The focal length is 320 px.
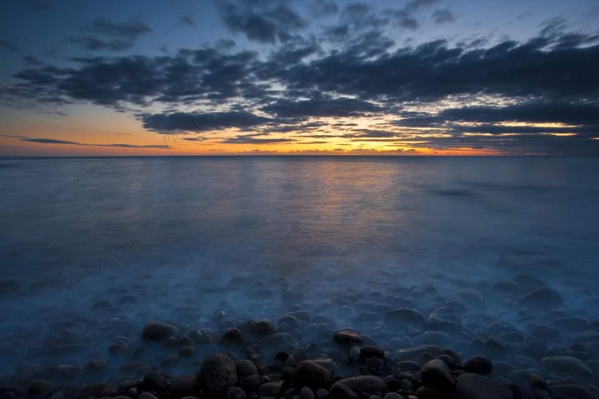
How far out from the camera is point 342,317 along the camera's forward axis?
4840 mm

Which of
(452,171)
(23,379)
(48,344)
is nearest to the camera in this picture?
(23,379)

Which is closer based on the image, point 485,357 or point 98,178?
point 485,357

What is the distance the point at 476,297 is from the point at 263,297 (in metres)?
3.69

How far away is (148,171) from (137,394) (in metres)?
48.2

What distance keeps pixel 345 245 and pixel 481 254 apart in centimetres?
347

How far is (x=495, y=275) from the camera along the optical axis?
6.59m

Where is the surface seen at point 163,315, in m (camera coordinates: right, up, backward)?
(-2.11, -1.80, -4.94)

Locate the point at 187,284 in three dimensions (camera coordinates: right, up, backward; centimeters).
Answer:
(-219, -166, -620)

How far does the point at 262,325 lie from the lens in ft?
14.4

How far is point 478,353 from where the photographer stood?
3.95 m

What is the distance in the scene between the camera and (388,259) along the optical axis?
770 centimetres

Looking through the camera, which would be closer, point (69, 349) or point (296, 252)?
point (69, 349)

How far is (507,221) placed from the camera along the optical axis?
12336 mm

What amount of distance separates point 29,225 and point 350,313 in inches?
474

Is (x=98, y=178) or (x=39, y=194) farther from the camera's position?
(x=98, y=178)

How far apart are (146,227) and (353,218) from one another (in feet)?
25.2

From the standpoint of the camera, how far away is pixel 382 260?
7.55 metres

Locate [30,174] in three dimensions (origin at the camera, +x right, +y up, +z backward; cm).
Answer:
(-3207, 302, -3791)

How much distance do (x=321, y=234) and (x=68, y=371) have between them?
7439 millimetres

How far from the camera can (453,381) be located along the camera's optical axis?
10.4 feet

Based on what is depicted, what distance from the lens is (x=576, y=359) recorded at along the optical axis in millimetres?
3656

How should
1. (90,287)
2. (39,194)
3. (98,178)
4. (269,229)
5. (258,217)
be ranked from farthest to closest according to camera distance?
(98,178) → (39,194) → (258,217) → (269,229) → (90,287)
